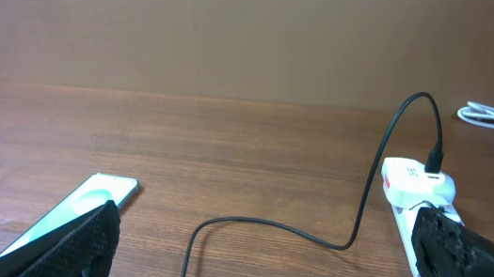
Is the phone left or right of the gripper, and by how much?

0.201 metres to the left

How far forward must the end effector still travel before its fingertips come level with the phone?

0.225 metres

